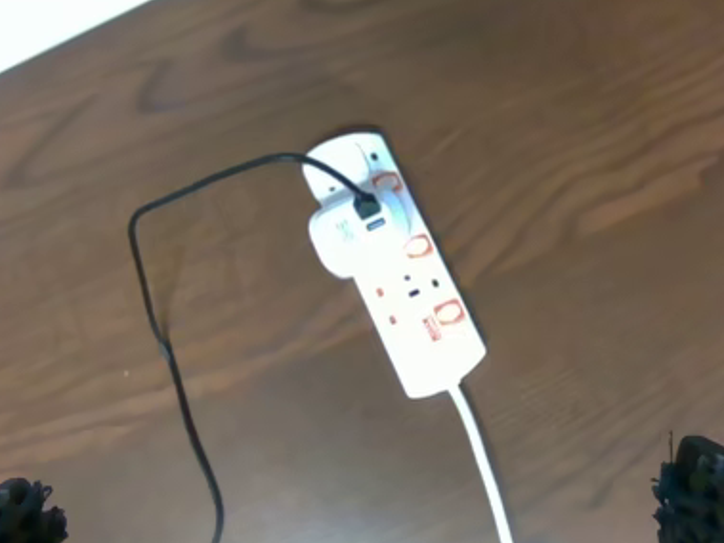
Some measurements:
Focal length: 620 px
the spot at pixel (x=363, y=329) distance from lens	48.2 centimeters
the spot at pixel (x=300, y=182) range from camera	50.9 centimeters
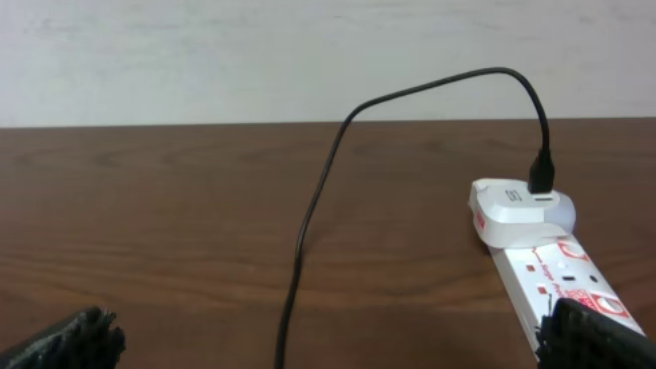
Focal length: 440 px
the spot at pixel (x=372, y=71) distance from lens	58.5 centimeters
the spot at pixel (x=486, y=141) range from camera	53.4 centimeters
